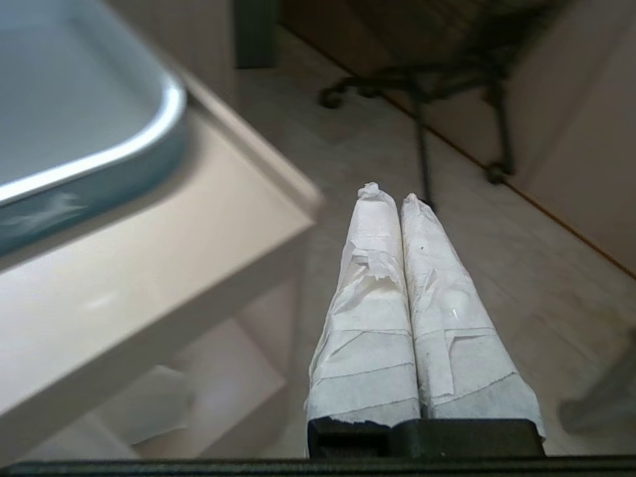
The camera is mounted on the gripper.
Would you say the blue-rimmed tray at pixel (67, 192) is behind point (299, 250), depth-wise, from the camera's view? Answer yes or no.
Answer: No
In this picture, how far from the camera is point (547, 65)?
Answer: 1.53 metres
how far away is point (287, 55) from the camera in this shot
Answer: 2.29 metres
Where along the depth axis is point (456, 149), counting from the camera?
Answer: 2.00 metres
Quick one: depth of point (172, 432)?
Answer: 0.77 metres
Distance of point (401, 116) from the lens?
Answer: 2.14 metres
How far is point (613, 424) from me, looking through this camera?
Answer: 1.32 metres
